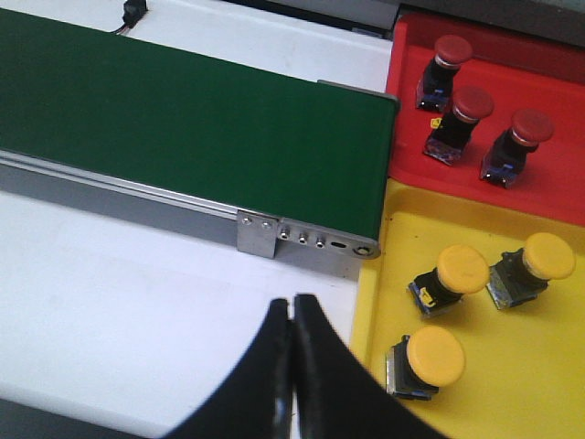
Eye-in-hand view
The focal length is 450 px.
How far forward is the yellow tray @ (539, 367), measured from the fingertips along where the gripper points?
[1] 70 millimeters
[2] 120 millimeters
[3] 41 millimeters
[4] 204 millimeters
[4] 204 millimeters
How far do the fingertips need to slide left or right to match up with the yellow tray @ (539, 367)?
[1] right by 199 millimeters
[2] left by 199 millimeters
[1] right by 199 millimeters
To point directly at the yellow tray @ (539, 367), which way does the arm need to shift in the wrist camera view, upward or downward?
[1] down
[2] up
[1] down
